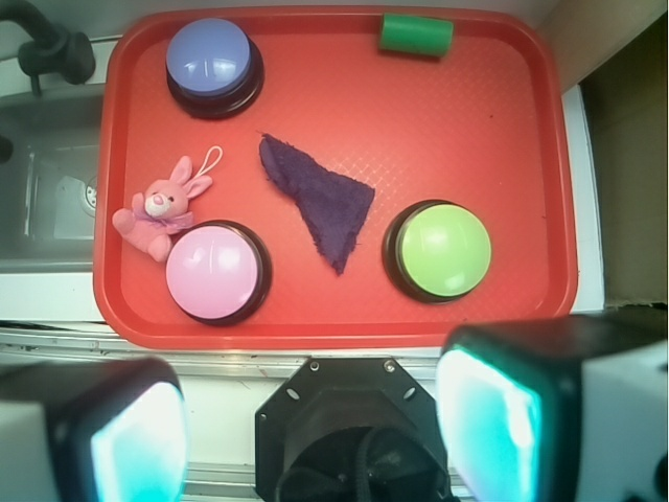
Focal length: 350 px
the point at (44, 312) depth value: 11.7 in.
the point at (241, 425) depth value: 11.2 in.
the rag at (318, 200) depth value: 11.4 in.
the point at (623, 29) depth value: 8.7 in.
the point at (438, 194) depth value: 11.8 in.
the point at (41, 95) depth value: 12.4 in.
